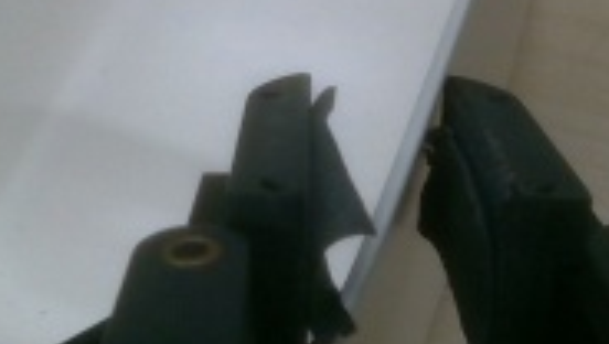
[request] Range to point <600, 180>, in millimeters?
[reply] 236
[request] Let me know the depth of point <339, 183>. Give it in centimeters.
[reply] 8.8
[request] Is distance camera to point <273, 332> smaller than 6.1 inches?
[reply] yes
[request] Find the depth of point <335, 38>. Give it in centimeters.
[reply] 26.9
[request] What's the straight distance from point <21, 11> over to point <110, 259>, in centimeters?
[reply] 9.9
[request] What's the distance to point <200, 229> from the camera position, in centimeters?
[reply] 7.4
